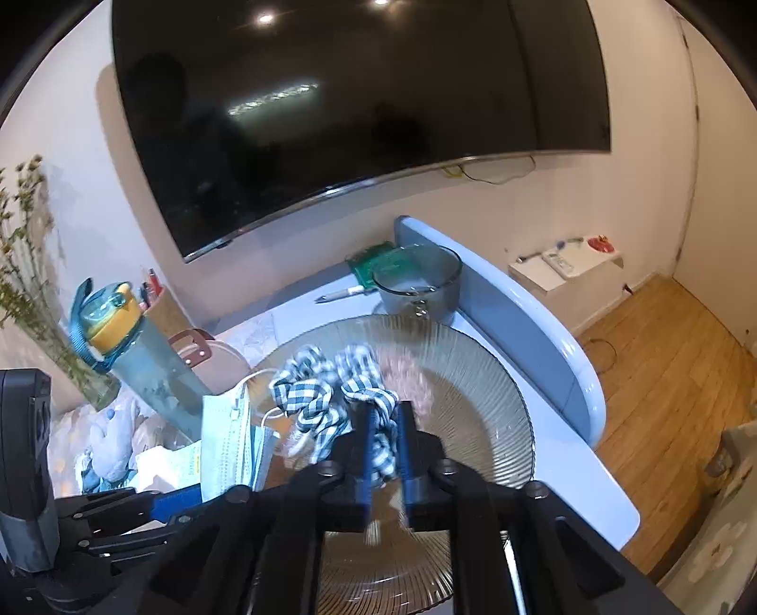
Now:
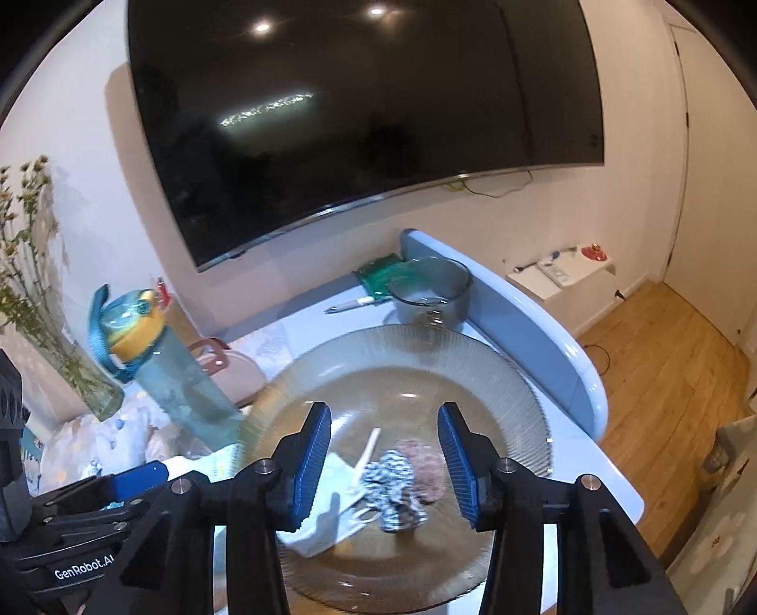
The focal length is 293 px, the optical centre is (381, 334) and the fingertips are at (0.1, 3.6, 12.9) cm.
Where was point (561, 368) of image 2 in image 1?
[556, 365]
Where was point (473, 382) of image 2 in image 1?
[458, 377]
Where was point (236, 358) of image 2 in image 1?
[219, 349]
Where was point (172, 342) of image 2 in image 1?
[152, 333]
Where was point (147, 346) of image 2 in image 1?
[123, 337]
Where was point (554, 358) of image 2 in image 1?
[549, 355]
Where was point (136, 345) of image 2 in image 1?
[113, 336]
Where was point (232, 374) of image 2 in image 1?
[215, 365]
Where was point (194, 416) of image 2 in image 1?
[179, 407]
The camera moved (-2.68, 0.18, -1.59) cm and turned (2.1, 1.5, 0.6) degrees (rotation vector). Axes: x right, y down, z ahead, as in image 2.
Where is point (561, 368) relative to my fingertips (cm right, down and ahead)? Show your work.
Same point in image 1: (556, 365)
Lens distortion: too large to triangulate
Depth ≈ 25.7 cm
Right of the camera ≈ 18.4 cm
Down from the camera ≈ 3.4 cm
Offset = (right, down, depth) − fingertips = (18.4, 3.4, 25.7) − (0.1, 3.6, 12.9) = (18.3, -0.2, 12.8) cm
Between the fingers? no
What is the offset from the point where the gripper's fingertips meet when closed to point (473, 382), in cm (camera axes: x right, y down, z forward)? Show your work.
Same point in image 1: (458, 377)
Lens distortion: small
Without the rotation = (458, 377) rotated by (-2.1, -1.5, -0.6) degrees = (451, 387)
Shift in x = 451 − 473 = -22 px
Pixels from centre = 451 − 381 = 70 px
Depth = (focal length × move right − pixels from centre × move ahead) / shift = (293 × (-2.68) − 70 × (-1.59)) / (-22) = (-785.24 − (-111.3)) / (-22) = -673.94 / (-22) = 30.6 cm
Right of the camera ≈ 10.0 cm
Down from the camera ≈ 5.1 cm
Offset = (right, down, depth) − fingertips = (10.0, 5.1, 30.6) − (0.1, 3.6, 12.9) = (9.9, 1.5, 17.7) cm
Between the fingers? no
